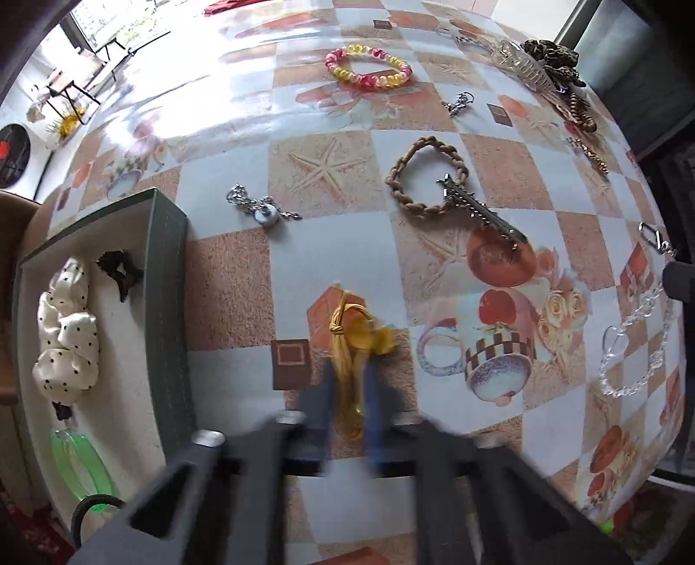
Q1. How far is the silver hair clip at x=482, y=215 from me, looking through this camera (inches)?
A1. 5.3 inches

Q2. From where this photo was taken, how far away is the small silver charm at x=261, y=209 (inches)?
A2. 5.2 inches

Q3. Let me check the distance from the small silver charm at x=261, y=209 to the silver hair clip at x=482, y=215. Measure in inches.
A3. 4.9 inches

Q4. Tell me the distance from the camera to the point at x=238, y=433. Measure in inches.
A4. 4.7 inches

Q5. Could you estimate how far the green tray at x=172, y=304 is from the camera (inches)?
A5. 4.6 inches

